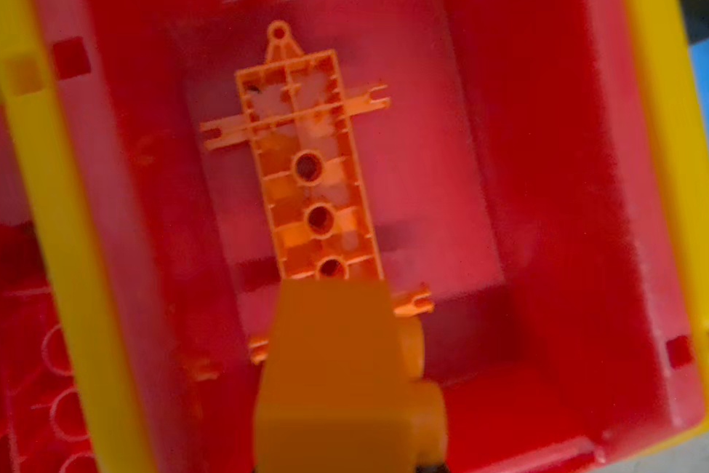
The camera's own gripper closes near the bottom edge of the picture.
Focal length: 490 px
Before approaching the orange lego seen at (351,414), the arm must first move 0.0 cm to the right and 3.6 cm up.
